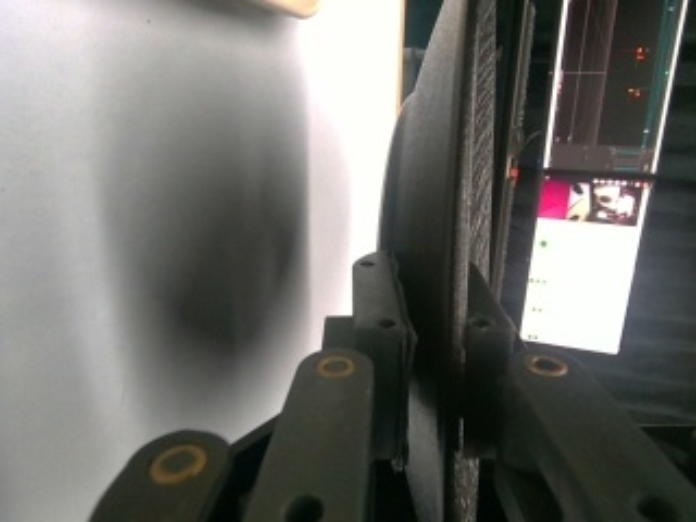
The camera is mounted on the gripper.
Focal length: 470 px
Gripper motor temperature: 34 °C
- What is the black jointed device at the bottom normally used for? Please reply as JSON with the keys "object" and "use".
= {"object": "robotic gripper", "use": "grasping and holding things"}
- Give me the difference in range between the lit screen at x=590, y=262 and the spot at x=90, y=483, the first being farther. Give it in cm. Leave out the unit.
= 143.7
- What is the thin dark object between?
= It is between the two jaws of the gripper.
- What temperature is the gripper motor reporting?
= The gripper motor is reporting 34 °C.
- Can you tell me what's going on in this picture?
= A dark robotic gripper holds a thin, dark object upright beside a pale surface, with lit screen content visible in the background on the right.
